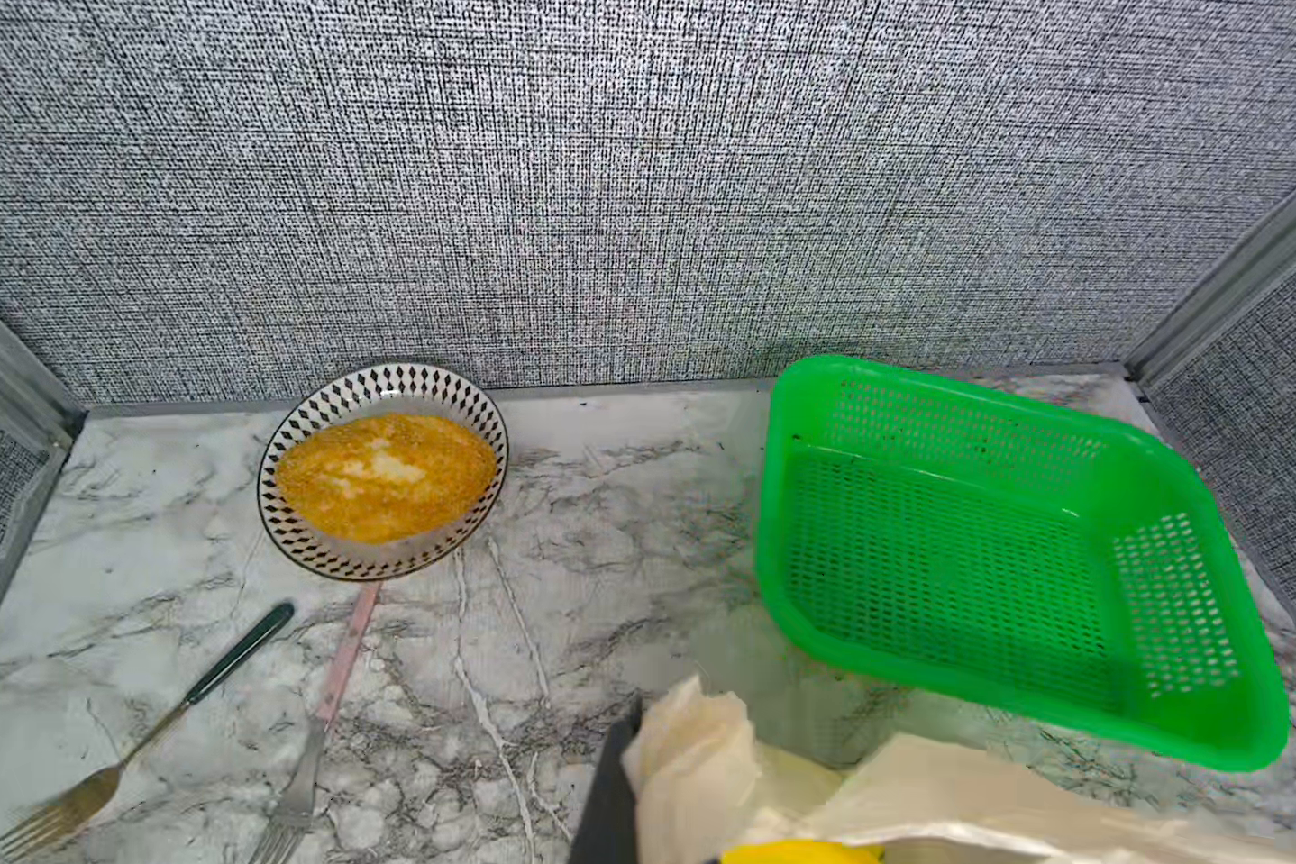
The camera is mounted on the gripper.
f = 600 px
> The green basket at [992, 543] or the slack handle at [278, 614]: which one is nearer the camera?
It looks like the slack handle is nearer.
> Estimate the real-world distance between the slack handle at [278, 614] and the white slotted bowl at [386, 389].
roughly 0.203 m
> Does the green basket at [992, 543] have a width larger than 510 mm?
no
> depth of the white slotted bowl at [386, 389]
I'd say 0.576 m.
